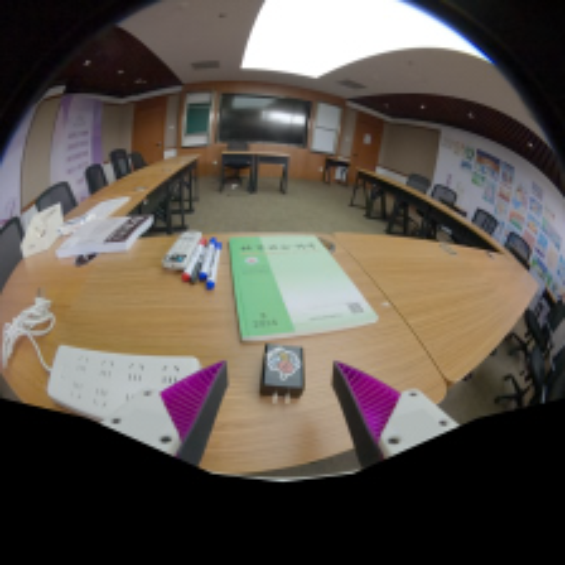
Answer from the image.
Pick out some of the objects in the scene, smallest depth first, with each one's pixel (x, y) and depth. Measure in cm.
1. white power strip: [414, 419], 6.8 cm
2. marker box: [283, 372], 21.0 cm
3. black office chair: [119, 162], 173.5 cm
4. black office chair: [134, 157], 227.2 cm
5. black office chair: [440, 192], 268.6 cm
6. black office chair: [399, 213], 326.2 cm
7. wooden door: [150, 117], 340.5 cm
8. black office chair: [240, 165], 364.6 cm
9. black television screen: [266, 119], 428.1 cm
10. whiteboard: [329, 117], 453.7 cm
11. whiteboard: [324, 139], 492.7 cm
12. wooden door: [364, 155], 549.5 cm

